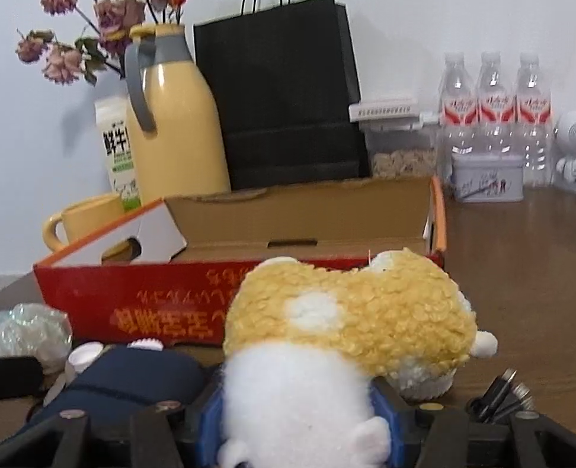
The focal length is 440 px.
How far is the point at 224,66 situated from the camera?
2.263 ft

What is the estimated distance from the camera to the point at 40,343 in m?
0.286

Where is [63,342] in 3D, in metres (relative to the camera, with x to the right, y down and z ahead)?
(-0.174, 0.080, 0.302)

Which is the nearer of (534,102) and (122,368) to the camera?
(122,368)

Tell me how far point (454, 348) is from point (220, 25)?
0.678 m

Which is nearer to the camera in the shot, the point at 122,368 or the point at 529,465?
the point at 529,465

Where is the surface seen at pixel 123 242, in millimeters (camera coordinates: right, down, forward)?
(-177, 7, 452)

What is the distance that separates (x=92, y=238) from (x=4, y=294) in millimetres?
235

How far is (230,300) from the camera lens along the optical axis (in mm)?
283

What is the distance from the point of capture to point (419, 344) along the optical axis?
0.452ft

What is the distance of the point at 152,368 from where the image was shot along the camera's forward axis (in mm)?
226

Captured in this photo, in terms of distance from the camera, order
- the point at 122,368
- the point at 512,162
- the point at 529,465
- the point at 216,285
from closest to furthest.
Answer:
1. the point at 529,465
2. the point at 122,368
3. the point at 216,285
4. the point at 512,162

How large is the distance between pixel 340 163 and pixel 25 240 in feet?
3.113

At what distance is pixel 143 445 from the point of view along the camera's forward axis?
0.242ft

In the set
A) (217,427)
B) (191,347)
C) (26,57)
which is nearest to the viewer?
(217,427)

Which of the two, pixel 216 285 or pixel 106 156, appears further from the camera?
pixel 106 156

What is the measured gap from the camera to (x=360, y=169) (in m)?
0.663

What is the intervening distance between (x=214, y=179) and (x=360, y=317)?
520mm

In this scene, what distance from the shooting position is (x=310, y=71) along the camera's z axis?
63.8 cm

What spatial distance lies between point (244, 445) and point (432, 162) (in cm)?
58.0

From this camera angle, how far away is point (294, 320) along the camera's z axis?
13.6cm

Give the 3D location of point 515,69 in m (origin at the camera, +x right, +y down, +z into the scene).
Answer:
(0.378, -0.288, 0.638)

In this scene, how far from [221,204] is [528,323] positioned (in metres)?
0.360
